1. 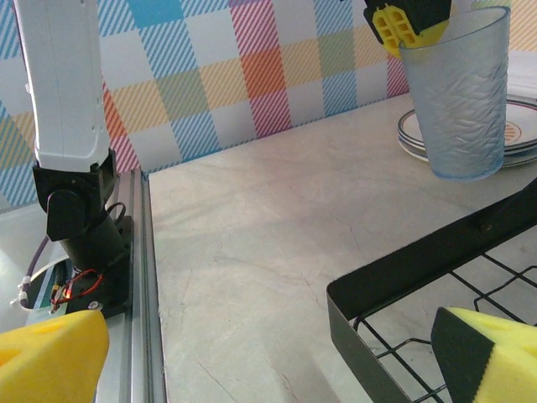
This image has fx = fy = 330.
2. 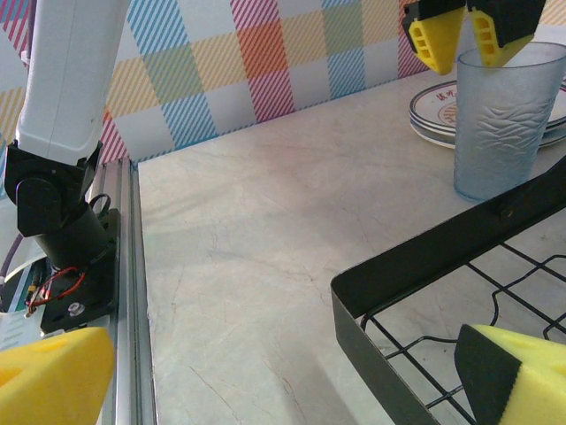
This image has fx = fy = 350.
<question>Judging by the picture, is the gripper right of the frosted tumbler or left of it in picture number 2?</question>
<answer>Left</answer>
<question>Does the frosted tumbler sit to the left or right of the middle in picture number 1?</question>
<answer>Right</answer>
